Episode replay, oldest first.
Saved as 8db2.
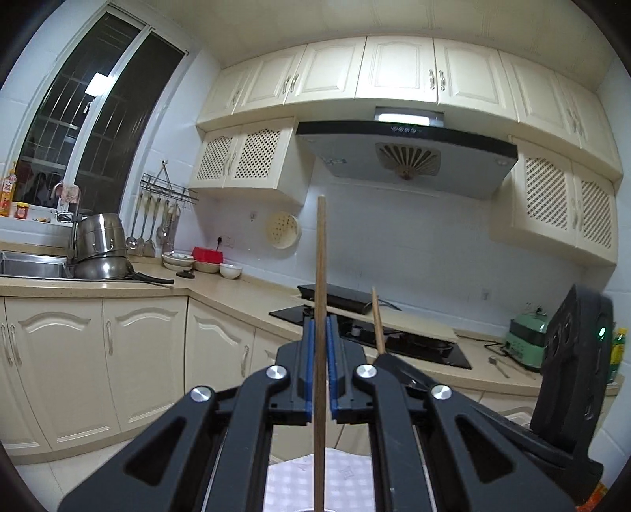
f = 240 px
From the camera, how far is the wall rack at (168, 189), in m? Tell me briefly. The wall rack at (168, 189) sits 1.299 meters from the camera.
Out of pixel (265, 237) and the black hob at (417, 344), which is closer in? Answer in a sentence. In this photo, of pixel (265, 237) and the black hob at (417, 344), the one closer to the camera is the black hob at (417, 344).
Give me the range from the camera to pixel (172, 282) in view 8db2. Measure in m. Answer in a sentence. In camera coordinates, pixel (172, 282) in view 8db2 has a depth of 0.908 meters.
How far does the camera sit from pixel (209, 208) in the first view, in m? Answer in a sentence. The camera is separated from pixel (209, 208) in the first view by 1.661 meters.
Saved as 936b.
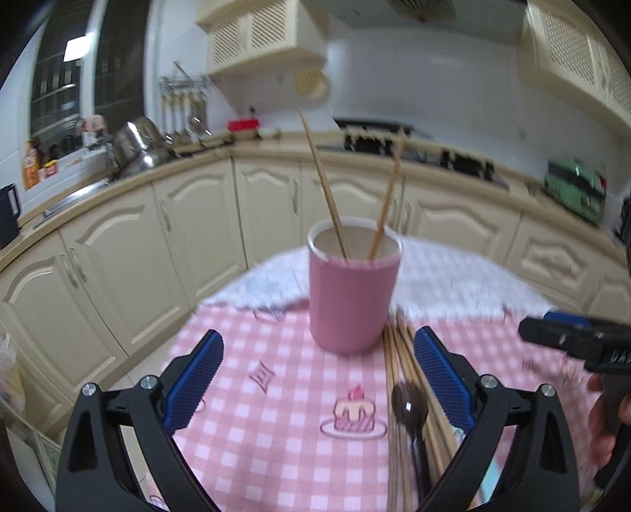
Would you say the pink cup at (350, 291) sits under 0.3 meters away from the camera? Yes.
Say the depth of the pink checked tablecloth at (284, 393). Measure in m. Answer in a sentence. In camera coordinates, the pink checked tablecloth at (284, 393) has a depth of 0.194 meters.
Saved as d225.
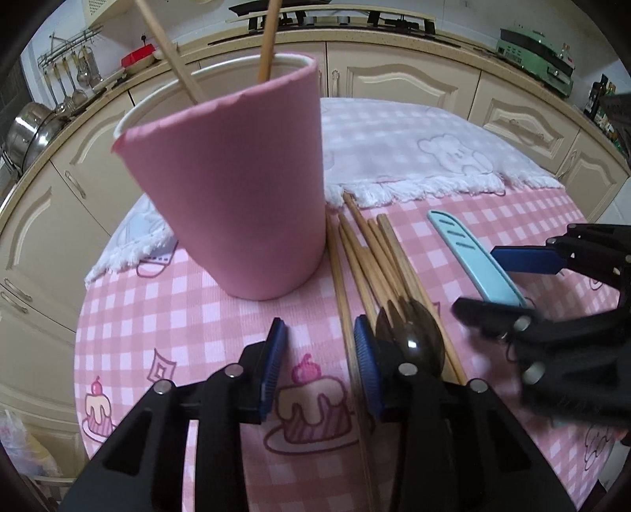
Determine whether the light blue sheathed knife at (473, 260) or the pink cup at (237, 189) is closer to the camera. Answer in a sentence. From the camera's viewpoint, the closer of the light blue sheathed knife at (473, 260) and the pink cup at (237, 189) is the pink cup.
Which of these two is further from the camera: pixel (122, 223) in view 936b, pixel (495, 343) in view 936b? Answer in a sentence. Between pixel (122, 223) in view 936b and pixel (495, 343) in view 936b, the greater distance from the camera belongs to pixel (122, 223) in view 936b.
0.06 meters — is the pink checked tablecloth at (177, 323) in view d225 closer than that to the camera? No.
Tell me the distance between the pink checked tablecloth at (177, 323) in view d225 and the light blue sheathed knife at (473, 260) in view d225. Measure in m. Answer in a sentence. The distance from the pink checked tablecloth at (177, 323) in view d225 to the light blue sheathed knife at (473, 260) in view d225 is 0.194 meters.
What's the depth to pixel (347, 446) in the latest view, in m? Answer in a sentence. The camera sees pixel (347, 446) in the latest view at a depth of 0.094 meters.
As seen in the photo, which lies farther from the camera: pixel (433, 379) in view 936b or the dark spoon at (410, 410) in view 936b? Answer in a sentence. Comparing how far pixel (433, 379) in view 936b and the dark spoon at (410, 410) in view 936b are from the camera, the farther is the dark spoon at (410, 410) in view 936b.
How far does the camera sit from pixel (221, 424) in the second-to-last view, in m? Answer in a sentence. Pixel (221, 424) in the second-to-last view is at a depth of 0.162 meters.
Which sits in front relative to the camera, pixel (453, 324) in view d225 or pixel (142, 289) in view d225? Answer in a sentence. Between pixel (453, 324) in view d225 and pixel (142, 289) in view d225, the lens is nearest to pixel (453, 324) in view d225.
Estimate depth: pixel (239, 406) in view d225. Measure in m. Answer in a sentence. The range from the camera to pixel (239, 406) in view d225 is 0.064 meters.
